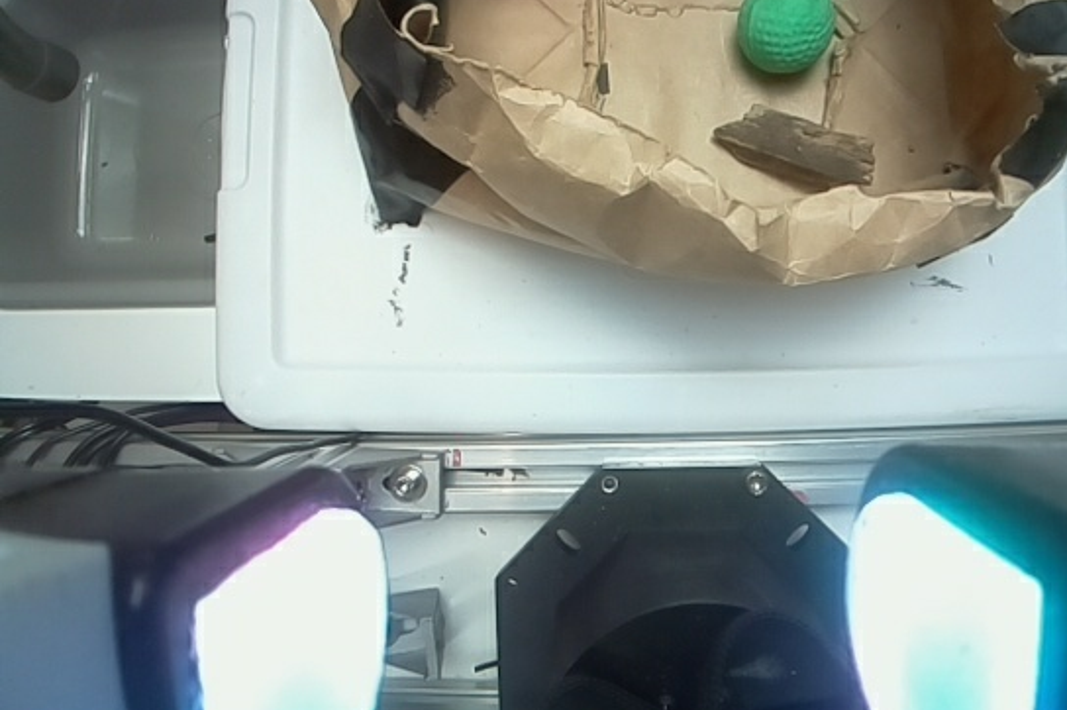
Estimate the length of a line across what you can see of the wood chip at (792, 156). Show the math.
Physical span ≈ 2.5 cm
Edges: (786, 177), (803, 121)
Span in pixels = √((803 - 786)² + (177 - 121)²) = 59 px
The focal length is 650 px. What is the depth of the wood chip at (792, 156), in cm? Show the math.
Distance = focal length × physical span / span in pixels = 650 × 2.5 / 59 = 27.5 cm
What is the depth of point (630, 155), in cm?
18.4
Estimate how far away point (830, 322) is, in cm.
28.2
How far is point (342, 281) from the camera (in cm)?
28.7
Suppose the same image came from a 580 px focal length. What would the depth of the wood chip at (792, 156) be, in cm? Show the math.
Distance = focal length × physical span / span in pixels = 580 × 2.5 / 59 = 24.6 cm
